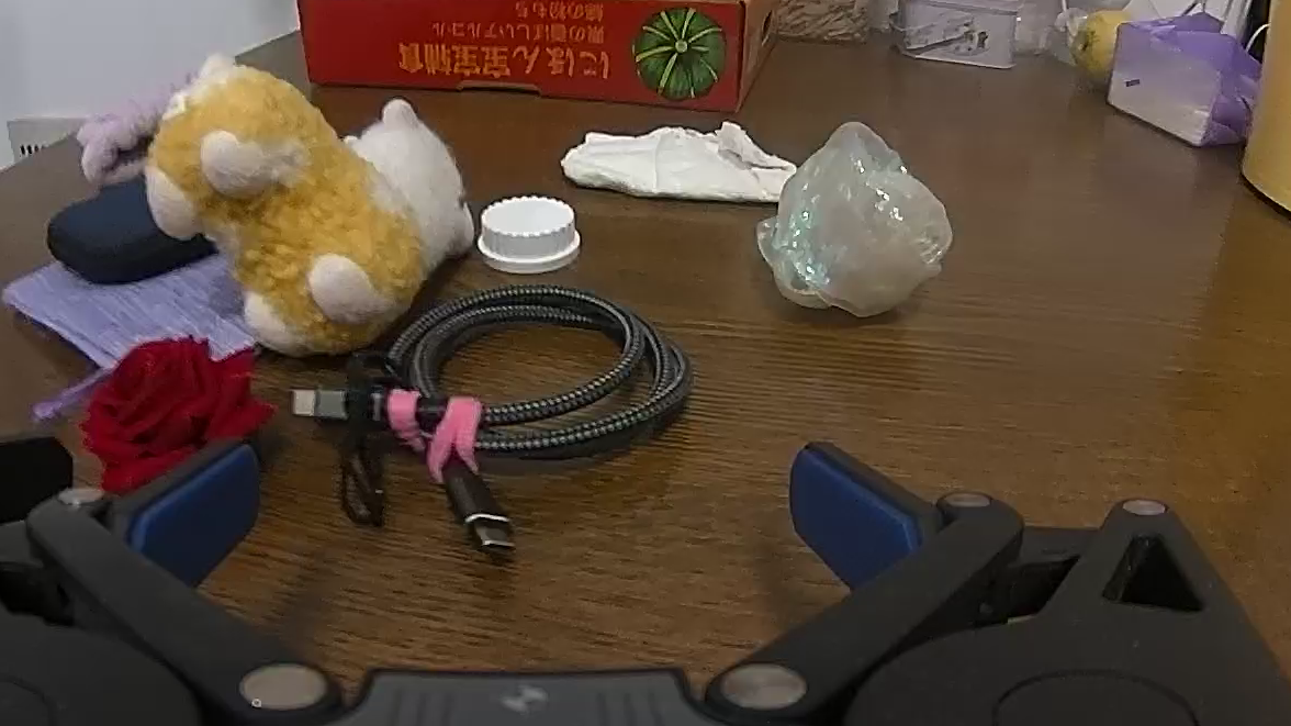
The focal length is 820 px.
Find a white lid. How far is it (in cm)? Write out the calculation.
Pixel: (527, 233)
Endpoints: (480, 234), (577, 234)
Size in the image = 577 - 480 = 97 px
Physical size: about 3.8 cm
Distance from the camera = focal length * physical size / size in the image = 820 * 3.8 / 97 = 32.1 cm
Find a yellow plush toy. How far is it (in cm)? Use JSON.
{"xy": [333, 233], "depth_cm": 24.2}
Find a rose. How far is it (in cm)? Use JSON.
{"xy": [168, 397], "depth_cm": 20.2}
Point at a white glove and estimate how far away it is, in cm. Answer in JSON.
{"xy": [722, 164], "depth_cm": 38.9}
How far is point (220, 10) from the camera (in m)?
0.995
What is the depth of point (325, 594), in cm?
18.1
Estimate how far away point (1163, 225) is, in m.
0.333
